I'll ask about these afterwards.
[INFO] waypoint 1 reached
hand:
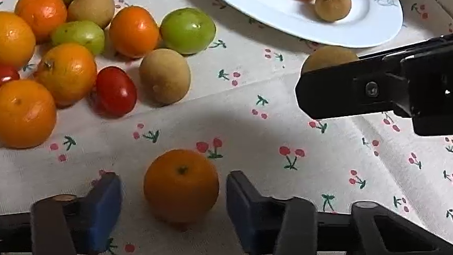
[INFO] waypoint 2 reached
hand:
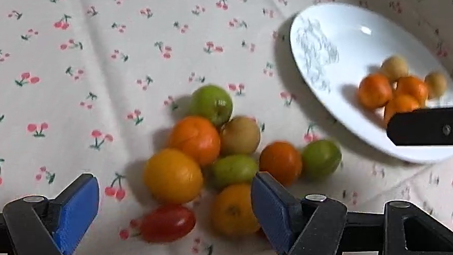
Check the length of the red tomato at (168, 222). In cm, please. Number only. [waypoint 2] 3.2
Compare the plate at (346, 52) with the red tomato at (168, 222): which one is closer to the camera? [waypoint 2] red tomato
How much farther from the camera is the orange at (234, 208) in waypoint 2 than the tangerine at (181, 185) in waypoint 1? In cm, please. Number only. 5.6
